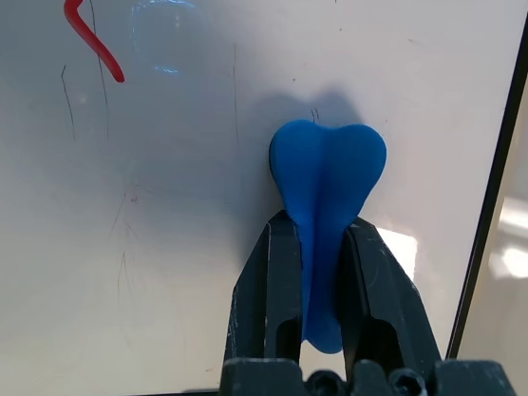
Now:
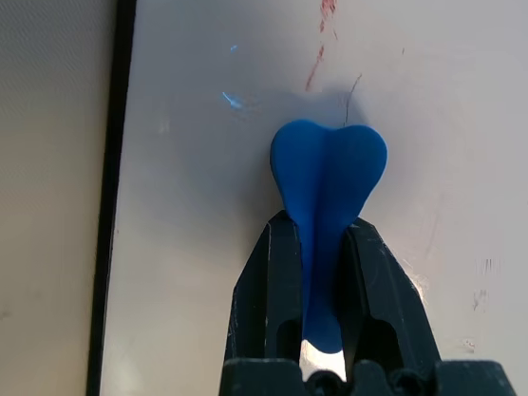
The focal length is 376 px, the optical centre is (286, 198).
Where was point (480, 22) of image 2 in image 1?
out of view
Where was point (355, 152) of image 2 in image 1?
moved
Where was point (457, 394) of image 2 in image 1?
on the gripper
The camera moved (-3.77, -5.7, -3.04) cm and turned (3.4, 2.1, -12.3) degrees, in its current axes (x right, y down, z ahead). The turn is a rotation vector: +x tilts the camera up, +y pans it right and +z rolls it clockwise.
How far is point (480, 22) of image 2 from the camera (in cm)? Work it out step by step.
In image 1: out of view, so can't triangulate
Estimated depth ≈ 13.1 cm
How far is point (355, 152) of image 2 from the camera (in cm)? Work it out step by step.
In image 1: it moved, so can't triangulate
Estimated depth ≈ 11.1 cm
